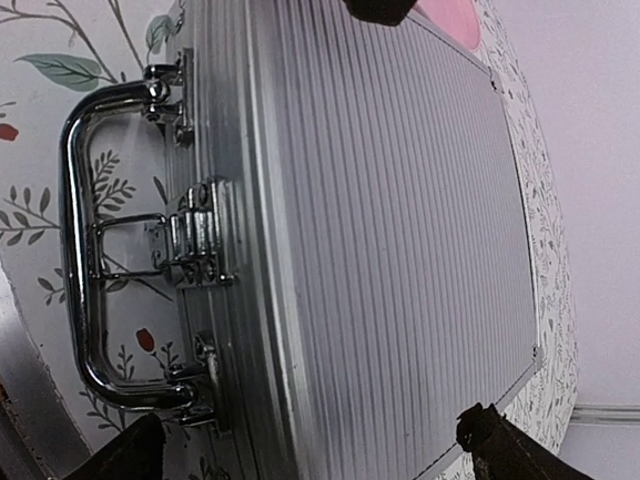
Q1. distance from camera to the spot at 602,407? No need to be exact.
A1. 59 centimeters

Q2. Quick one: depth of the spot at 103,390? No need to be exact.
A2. 10 centimeters

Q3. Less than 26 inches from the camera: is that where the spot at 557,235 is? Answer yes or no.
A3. Yes

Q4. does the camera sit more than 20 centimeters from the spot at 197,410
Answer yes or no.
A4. No

